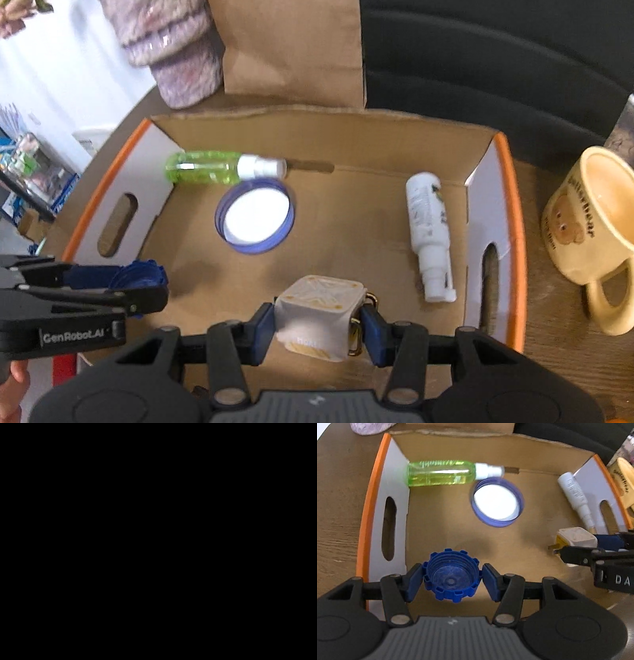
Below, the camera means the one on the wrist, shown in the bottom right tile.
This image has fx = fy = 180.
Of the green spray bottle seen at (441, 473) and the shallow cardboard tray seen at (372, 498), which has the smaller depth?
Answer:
the shallow cardboard tray
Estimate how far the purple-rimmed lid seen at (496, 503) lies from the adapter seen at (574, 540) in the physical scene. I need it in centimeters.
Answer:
11.0 cm
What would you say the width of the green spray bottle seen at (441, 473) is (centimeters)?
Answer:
3.2 cm
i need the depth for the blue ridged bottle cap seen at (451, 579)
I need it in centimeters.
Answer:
15.0 cm
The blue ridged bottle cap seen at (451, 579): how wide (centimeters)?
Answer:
4.7 cm
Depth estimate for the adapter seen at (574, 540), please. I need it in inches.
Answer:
6.4 in
